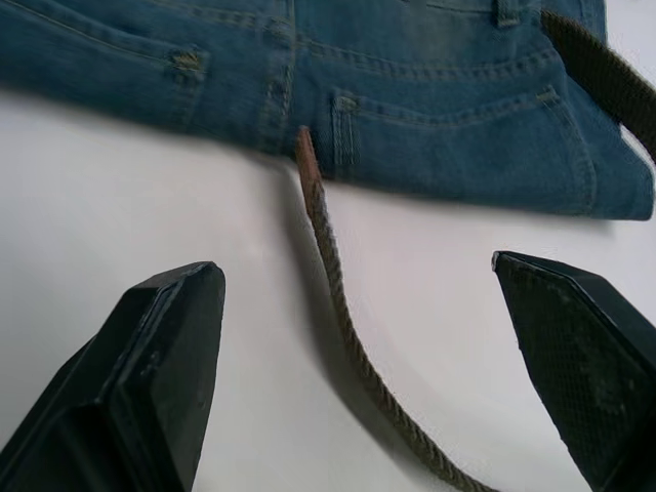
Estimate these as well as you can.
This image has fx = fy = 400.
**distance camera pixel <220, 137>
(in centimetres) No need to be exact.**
20 centimetres

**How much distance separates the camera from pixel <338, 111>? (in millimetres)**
203 millimetres

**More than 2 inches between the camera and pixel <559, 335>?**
Yes

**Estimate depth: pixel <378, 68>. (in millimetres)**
223 millimetres

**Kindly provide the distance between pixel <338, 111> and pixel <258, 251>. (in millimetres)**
82 millimetres

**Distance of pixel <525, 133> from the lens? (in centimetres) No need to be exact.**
23 centimetres

